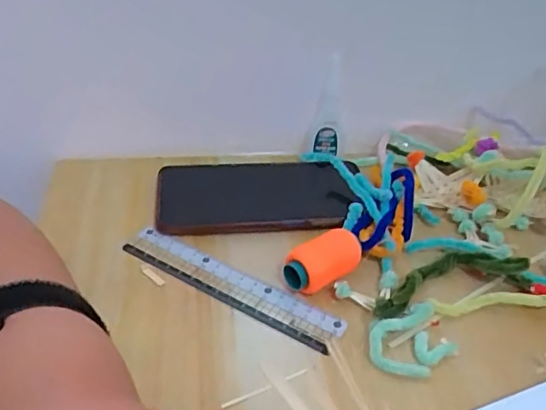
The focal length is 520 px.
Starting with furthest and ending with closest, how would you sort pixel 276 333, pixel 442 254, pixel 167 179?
pixel 167 179 > pixel 442 254 > pixel 276 333

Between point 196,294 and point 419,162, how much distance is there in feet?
0.746

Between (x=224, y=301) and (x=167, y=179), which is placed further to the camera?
(x=167, y=179)

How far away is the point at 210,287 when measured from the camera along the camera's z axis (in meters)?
0.337

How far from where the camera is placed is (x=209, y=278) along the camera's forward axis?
13.45 inches

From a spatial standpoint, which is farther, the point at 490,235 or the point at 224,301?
the point at 490,235

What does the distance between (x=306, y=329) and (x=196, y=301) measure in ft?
0.234

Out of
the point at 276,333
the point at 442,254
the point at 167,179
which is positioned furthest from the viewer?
the point at 167,179

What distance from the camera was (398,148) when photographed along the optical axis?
1.564 feet

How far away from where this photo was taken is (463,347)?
31.4cm

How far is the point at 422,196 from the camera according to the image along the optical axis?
1.395 feet

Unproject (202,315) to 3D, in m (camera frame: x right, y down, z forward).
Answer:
(-0.044, 0.069, 0.325)

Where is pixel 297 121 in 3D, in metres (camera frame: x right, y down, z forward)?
(0.027, -0.093, 0.582)

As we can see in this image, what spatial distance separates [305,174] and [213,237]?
10.2 centimetres

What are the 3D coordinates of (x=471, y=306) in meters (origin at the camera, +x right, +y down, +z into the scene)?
(0.128, 0.066, 0.337)

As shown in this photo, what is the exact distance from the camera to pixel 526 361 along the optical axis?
0.996ft

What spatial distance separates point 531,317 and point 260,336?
17.1 cm

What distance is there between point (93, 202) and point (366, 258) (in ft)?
0.674

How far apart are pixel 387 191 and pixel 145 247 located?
0.592ft

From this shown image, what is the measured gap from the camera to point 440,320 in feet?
1.077

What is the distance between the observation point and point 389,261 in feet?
1.184

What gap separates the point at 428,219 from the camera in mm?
407
